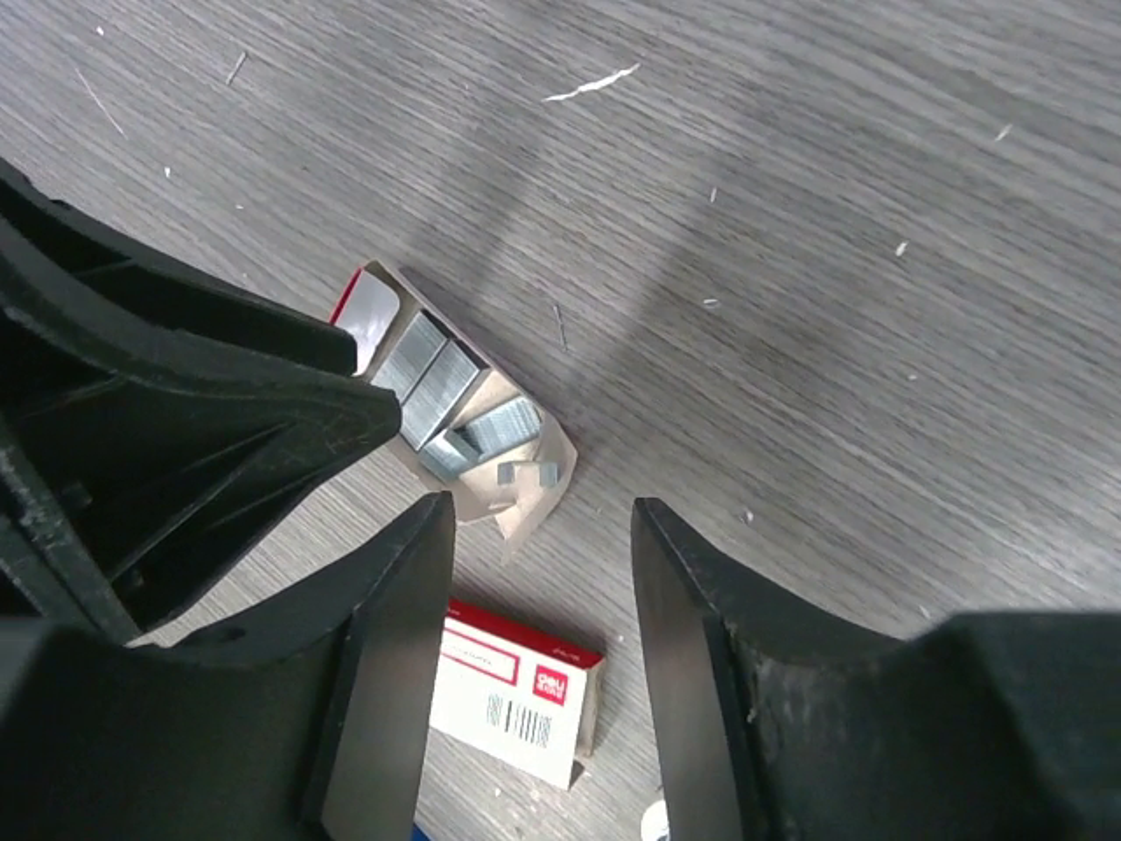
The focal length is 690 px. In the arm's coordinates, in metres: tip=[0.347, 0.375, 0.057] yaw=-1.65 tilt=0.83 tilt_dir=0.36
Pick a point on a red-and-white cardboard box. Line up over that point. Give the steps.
Red-and-white cardboard box: pixel (515, 696)
Where the gripper would land: (609, 474)
Gap right in the picture ≈ -0.023 m
Gap up in the picture ≈ -0.064 m
Picture right, in the arm's axes = (cos(yaw), sin(yaw)) = (cos(-1.65), sin(-1.65)) = (-0.079, -0.997)
Picture up, in the arm's axes = (-sin(yaw), cos(yaw)) = (0.997, -0.079)
Move = gap right × picture right + gap up × picture up = -0.023 × (-0.079, -0.997) + (-0.064) × (0.997, -0.079) = (-0.062, 0.028) m
Goal = tip + move = (0.347, 0.375) + (-0.062, 0.028) = (0.285, 0.403) m
Length of the move = √((-0.062)² + 0.028²) = 0.068 m
Already lined up (within 0.02 m)? 0.068 ≥ 0.02, so no
